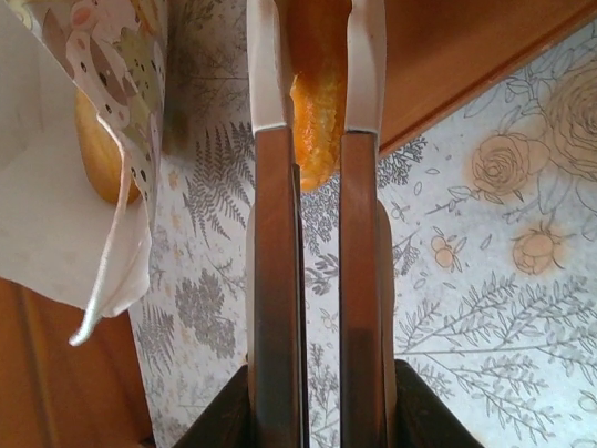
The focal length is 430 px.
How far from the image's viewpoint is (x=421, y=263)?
225 mm

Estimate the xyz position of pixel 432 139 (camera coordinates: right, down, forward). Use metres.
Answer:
(0.066, -0.042, 0.211)

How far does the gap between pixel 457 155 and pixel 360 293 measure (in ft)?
0.485

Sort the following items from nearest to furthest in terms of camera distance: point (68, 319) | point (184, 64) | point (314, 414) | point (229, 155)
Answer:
point (314, 414) → point (229, 155) → point (184, 64) → point (68, 319)

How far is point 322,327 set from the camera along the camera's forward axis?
29.6 cm

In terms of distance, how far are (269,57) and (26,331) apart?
27.16 inches

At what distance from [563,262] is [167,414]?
54.9cm

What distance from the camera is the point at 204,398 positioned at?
18.54 inches

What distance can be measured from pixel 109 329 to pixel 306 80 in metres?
0.690

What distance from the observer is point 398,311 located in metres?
0.241

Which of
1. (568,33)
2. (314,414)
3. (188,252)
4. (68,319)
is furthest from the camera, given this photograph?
(68,319)

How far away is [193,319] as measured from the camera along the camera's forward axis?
0.467 metres

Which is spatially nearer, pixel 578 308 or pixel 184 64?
pixel 578 308

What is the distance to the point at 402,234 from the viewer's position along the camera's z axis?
0.232 m

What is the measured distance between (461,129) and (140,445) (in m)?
0.720

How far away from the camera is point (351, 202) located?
0.262 ft

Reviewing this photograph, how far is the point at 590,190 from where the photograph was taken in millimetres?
159

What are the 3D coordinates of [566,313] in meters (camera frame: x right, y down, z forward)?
(0.110, 0.036, 0.170)

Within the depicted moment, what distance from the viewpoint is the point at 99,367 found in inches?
26.67

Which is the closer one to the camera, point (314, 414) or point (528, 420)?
point (528, 420)

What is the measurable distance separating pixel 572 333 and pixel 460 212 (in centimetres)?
7.0

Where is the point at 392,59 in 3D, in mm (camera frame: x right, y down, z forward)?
(48, -83, 220)

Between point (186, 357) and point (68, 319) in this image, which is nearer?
point (186, 357)
